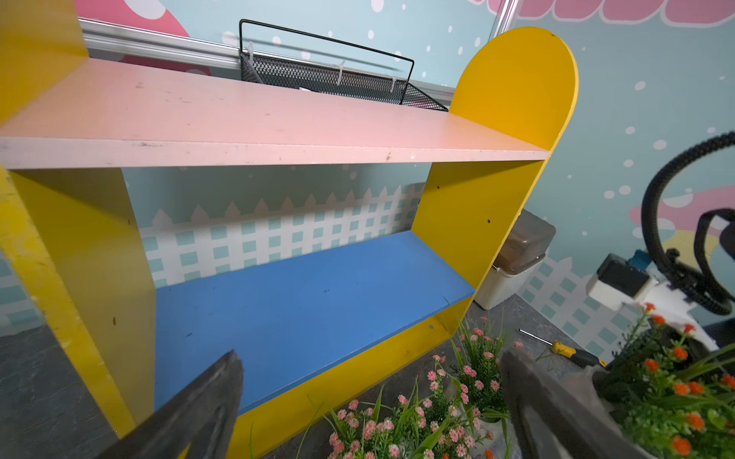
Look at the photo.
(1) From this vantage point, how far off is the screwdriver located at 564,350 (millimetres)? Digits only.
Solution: 586
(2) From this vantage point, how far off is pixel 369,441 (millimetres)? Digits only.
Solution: 254
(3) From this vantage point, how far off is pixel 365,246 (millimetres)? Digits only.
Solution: 536
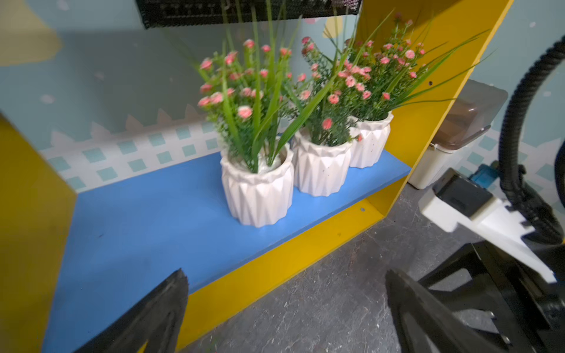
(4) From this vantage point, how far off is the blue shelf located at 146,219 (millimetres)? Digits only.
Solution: 253
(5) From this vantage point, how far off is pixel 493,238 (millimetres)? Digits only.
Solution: 164
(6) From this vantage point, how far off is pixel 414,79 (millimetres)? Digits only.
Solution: 257
